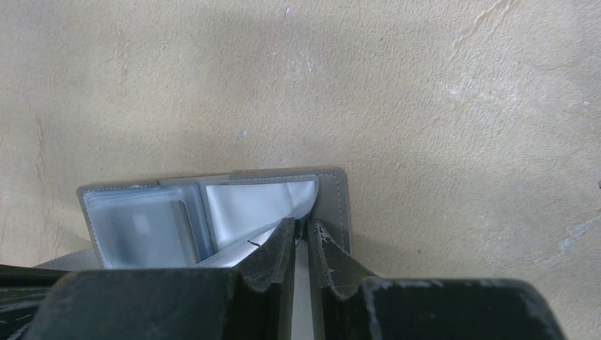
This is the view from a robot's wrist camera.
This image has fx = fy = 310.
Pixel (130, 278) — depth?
about 0.033 m
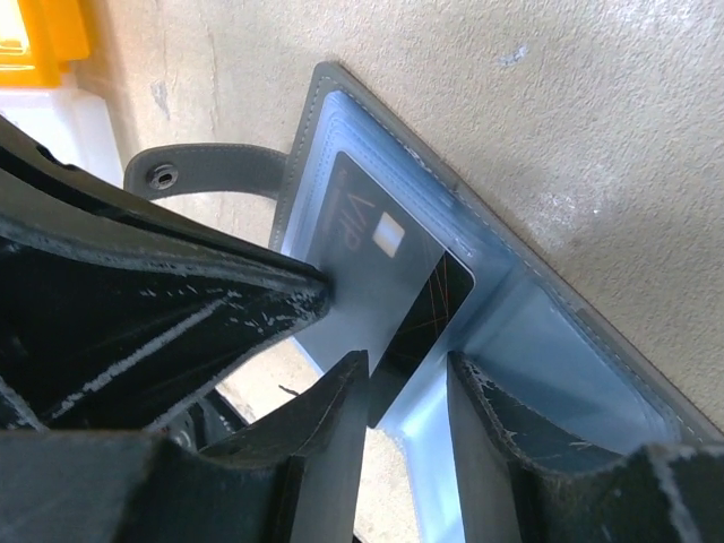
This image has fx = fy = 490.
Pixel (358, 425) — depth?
about 0.107 m
